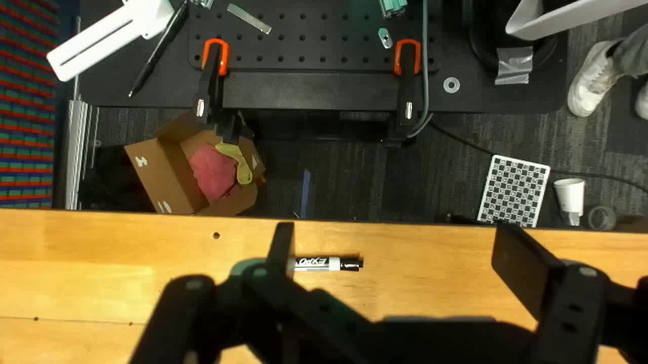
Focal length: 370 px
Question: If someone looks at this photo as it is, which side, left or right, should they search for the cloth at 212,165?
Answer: left

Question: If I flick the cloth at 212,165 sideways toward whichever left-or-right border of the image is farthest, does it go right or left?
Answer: right

